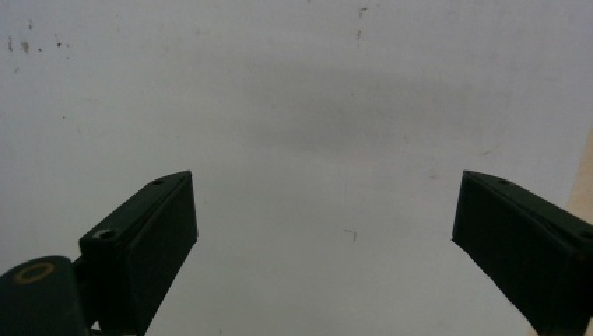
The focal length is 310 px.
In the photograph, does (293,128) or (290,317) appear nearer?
(293,128)

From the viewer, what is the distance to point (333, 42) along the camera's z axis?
0.508ft

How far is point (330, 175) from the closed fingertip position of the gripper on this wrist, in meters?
0.06

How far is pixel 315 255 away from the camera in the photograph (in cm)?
17.8

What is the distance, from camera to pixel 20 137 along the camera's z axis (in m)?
0.19

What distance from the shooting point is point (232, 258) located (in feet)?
0.61

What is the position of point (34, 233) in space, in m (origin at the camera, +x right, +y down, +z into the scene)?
(-0.179, 0.045, 0.206)

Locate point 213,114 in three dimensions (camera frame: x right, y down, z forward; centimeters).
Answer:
(-4.6, -3.0, 17.1)

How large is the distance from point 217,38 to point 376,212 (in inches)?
5.04

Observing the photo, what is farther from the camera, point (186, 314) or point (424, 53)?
point (186, 314)

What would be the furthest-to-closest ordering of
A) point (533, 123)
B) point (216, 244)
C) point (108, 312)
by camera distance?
point (216, 244), point (533, 123), point (108, 312)

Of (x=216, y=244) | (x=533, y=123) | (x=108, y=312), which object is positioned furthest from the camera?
(x=216, y=244)

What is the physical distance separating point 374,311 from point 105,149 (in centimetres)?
18.9

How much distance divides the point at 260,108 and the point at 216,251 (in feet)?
0.30

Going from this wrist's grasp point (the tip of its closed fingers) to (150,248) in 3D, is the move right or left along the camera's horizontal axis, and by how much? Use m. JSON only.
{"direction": "left", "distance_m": 0.042}

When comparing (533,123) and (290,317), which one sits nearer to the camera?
(533,123)

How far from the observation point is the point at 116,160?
0.609 ft

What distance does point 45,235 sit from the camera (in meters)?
0.20

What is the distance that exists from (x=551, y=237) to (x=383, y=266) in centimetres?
12.0

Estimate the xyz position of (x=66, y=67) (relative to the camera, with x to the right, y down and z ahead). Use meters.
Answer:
(-0.136, -0.059, 0.179)

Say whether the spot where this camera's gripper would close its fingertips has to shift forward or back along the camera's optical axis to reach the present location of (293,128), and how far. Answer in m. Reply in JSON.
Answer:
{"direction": "forward", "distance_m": 0.054}

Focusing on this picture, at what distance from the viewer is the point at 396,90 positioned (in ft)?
0.51

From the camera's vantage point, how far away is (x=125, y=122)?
18.0cm

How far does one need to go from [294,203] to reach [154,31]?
0.12 meters

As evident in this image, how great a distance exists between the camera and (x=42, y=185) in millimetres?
197

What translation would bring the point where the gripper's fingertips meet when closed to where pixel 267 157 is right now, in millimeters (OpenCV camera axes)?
(-25, -12, 59)
